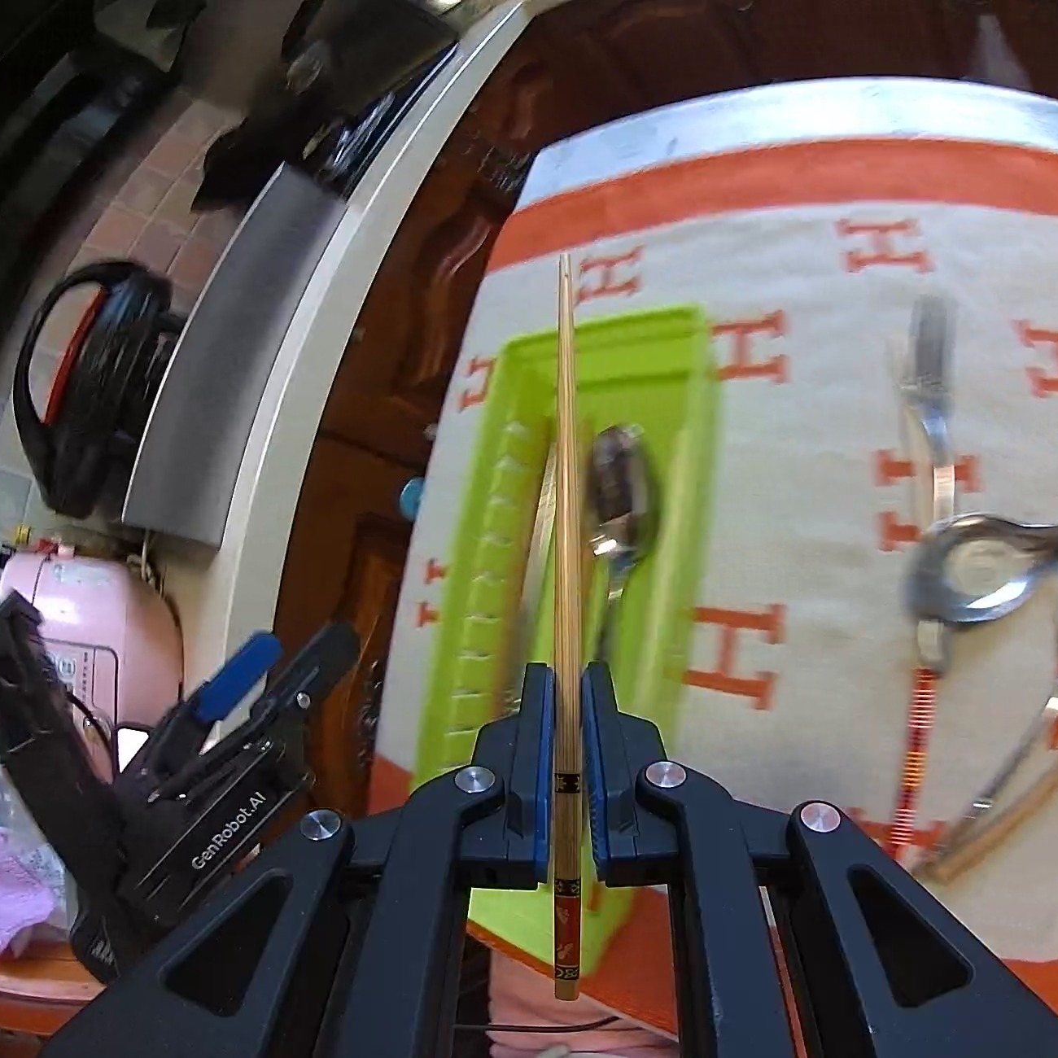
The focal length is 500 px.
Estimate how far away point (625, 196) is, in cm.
29.6
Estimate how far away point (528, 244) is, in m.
0.341
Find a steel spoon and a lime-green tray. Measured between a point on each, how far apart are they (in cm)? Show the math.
Steel spoon: at (623, 490), depth ≈ 21.9 cm
Lime-green tray: at (646, 369), depth ≈ 24.5 cm
Difference across the image ≈ 7.0 cm
Depth difference = 24.5 − 21.9 = 2.6 cm
Distance = √(difference across the image² + depth difference²) = √(7.0² + 2.6²) = 7.5 cm
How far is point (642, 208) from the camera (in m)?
0.284
